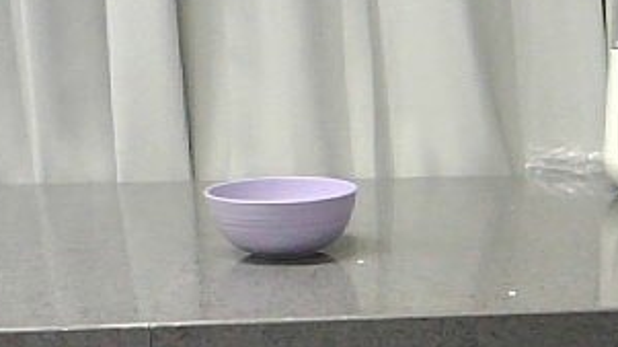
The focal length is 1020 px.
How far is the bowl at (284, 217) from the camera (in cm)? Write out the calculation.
Real size ≈ 11.6 cm
Edge pixels: (212, 217), (350, 217)
Apparent size = 350 − 212 = 138 px
Distance = focal length × real size ÷ apparent size = 1020 × 11.6 ÷ 138 = 85.7 cm
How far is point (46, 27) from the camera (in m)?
1.249
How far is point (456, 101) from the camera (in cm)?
132.4
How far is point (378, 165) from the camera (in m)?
1.340
